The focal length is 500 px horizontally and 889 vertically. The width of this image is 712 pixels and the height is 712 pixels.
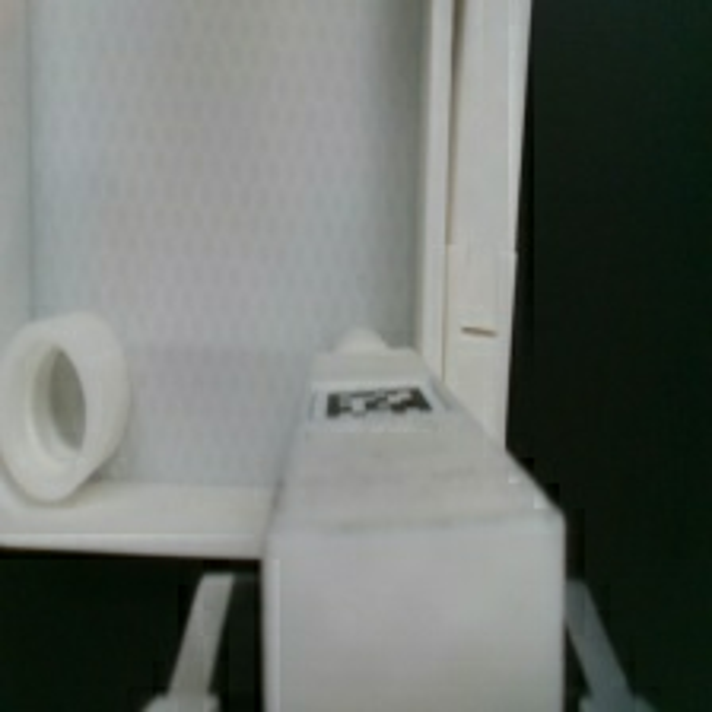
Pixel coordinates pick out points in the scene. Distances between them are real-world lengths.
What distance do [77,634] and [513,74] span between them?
0.196 meters

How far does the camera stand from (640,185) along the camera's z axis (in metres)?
0.186

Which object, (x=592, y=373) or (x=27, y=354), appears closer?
(x=27, y=354)

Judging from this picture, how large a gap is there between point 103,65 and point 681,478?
0.764 ft

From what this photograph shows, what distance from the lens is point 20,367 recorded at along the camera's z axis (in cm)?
16.9

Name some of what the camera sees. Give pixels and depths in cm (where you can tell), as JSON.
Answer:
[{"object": "round socket", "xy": [58, 408], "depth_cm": 18.8}, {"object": "leg", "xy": [398, 541]}]

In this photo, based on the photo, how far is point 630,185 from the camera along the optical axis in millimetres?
186

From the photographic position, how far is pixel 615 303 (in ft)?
0.620

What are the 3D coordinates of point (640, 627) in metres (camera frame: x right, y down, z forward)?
(0.109, 0.061, 0.197)

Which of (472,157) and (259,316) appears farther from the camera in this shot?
(259,316)

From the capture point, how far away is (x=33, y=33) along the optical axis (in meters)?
0.180

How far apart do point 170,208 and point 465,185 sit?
10.6cm

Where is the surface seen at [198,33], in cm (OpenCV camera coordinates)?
(-5.8, -6.4, 18.1)

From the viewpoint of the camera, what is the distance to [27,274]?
0.183 meters

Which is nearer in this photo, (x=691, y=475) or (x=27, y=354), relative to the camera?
(x=27, y=354)

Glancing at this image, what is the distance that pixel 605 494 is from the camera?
0.194 m

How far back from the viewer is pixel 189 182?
184mm

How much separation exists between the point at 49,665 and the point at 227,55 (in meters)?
0.149
